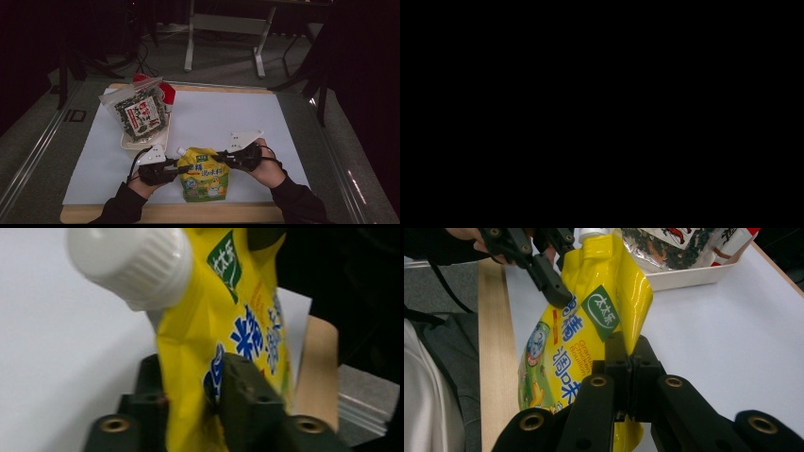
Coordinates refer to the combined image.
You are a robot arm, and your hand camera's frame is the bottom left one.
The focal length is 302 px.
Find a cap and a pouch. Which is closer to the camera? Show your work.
Cap: pixel (129, 250), depth: about 6.6 cm
Pouch: pixel (233, 321), depth: about 12.6 cm
Comparison: 6.6 < 12.6
Answer: cap
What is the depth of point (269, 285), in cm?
16.2
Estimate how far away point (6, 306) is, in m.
0.324
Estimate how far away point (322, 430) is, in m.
0.070
